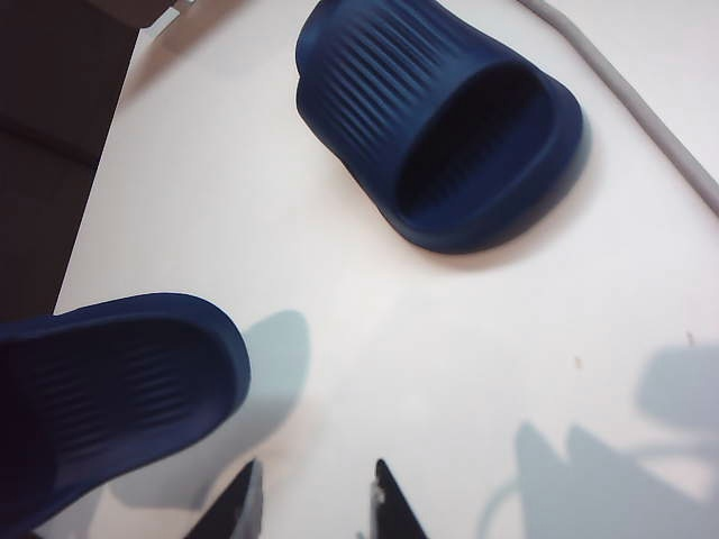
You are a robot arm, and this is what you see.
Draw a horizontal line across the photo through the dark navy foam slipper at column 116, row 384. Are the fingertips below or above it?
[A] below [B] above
A

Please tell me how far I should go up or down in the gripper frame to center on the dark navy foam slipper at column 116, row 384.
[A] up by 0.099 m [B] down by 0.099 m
B

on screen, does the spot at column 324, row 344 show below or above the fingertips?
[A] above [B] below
A

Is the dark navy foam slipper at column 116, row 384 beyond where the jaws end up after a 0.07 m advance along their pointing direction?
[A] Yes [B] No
A

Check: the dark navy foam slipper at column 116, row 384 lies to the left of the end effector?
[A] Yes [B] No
A

